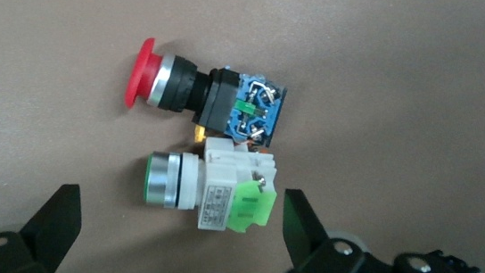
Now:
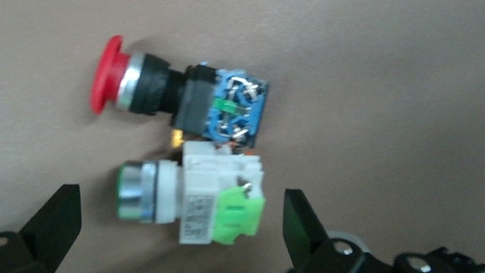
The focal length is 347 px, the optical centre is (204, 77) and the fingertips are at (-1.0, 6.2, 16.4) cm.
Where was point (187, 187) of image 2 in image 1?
[208, 178]
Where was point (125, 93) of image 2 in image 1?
[156, 91]
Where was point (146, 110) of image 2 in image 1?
[174, 107]
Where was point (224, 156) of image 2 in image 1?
[242, 153]
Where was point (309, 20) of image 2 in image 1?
[326, 31]
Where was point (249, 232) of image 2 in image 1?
[260, 222]
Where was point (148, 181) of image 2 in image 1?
[173, 171]
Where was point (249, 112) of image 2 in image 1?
[266, 115]
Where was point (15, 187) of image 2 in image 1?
[51, 169]
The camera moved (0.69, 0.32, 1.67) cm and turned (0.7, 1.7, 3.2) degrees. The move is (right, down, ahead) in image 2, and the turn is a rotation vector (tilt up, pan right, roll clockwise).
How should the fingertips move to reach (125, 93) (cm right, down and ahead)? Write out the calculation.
Same point in image 1: (156, 91)
Lens distortion: small
With the camera's turn undone = (156, 91) rotated by (-0.7, -1.7, -3.2) degrees = (146, 98)
Shift in x = 146 - 125 = 21 px
Pixels from centre = 146 - 204 = -58 px
Depth = (focal length * move right - pixels from centre * move ahead) / shift = (347 * 0.69 - (-58) * 1.67) / 21 = (239.43 - (-96.86)) / 21 = 336.29 / 21 = 16.0 cm
Right of the camera = (x - centre x) * depth / focal length = (125 - 204) * 16.0 / 347 = -3.6 cm
Down from the camera = (y - centre y) * depth / focal length = (93 - 77) * 16.0 / 347 = 0.7 cm
Offset = (right, down, depth) - fingertips = (-3.6, 0.7, 16.0) - (-1.0, 6.2, 16.4) = (-2.6, -5.5, -0.4) cm
Is that point where the fingertips would close? no
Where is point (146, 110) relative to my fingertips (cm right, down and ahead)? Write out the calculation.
Same point in image 1: (174, 107)
Lens distortion: small
With the camera's turn undone = (174, 107) rotated by (-0.7, -1.7, -3.2) degrees = (165, 113)
Shift in x = 165 - 146 = 19 px
Pixels from centre = 165 - 204 = -39 px
Depth = (focal length * move right - pixels from centre * move ahead) / shift = (347 * 0.69 - (-39) * 1.67) / 19 = (239.43 - (-65.13)) / 19 = 304.56 / 19 = 16.0 cm
Right of the camera = (x - centre x) * depth / focal length = (146 - 204) * 16.0 / 347 = -2.7 cm
Down from the camera = (y - centre y) * depth / focal length = (110 - 77) * 16.0 / 347 = 1.5 cm
Offset = (right, down, depth) - fingertips = (-2.7, 1.5, 16.0) - (-1.0, 6.2, 16.4) = (-1.7, -4.7, -0.4) cm
Is that point where the fingertips would close? no
